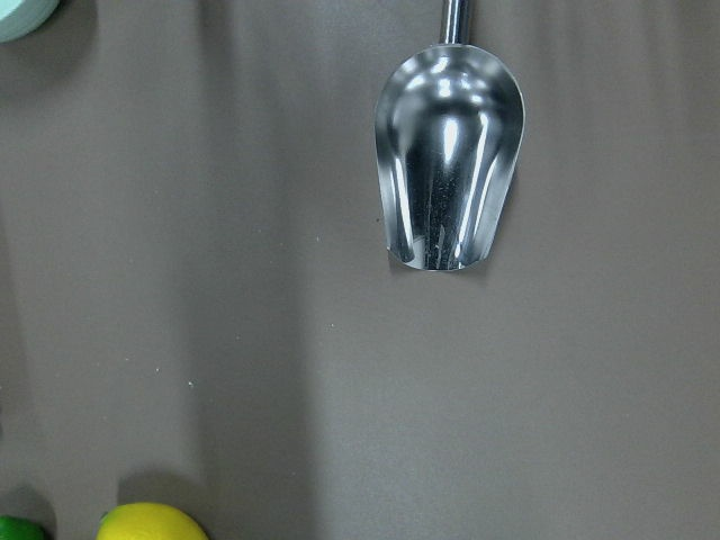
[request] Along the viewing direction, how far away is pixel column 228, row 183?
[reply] Approximately 15.0 in
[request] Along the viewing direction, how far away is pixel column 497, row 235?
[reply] Approximately 14.5 in
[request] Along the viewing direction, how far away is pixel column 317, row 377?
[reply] Approximately 14.8 in
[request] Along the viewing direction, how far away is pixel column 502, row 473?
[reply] Approximately 14.6 in
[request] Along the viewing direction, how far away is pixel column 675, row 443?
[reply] Approximately 14.3 in
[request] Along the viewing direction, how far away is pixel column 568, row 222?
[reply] Approximately 14.4 in
